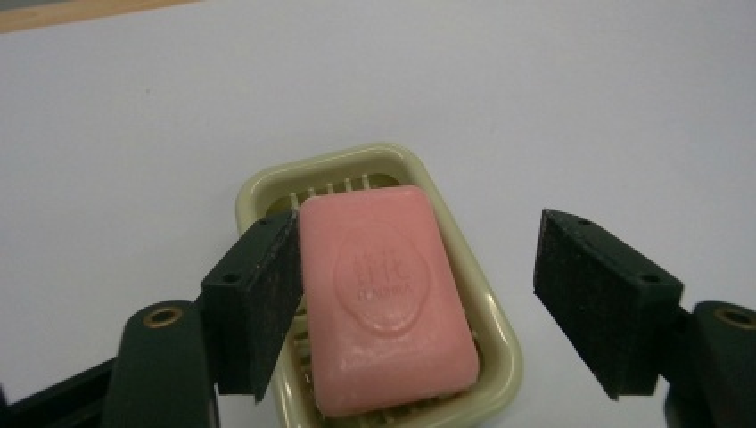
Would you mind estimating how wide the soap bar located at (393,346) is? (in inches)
approximately 1.9 in
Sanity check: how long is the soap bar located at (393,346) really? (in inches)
approximately 2.9 in
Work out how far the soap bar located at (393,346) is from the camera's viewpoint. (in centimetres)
approximately 11.7 cm
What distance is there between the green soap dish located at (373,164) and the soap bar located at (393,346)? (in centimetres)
approximately 9.1 cm
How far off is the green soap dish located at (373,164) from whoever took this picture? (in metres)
approximately 0.182 m
